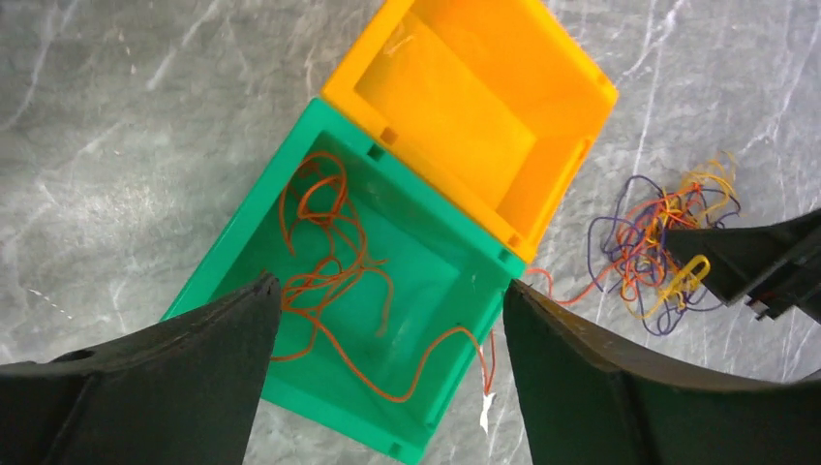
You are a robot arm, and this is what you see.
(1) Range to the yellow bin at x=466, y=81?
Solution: 29.2 cm.
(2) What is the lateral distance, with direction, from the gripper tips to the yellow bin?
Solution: Right: 4.4 cm.
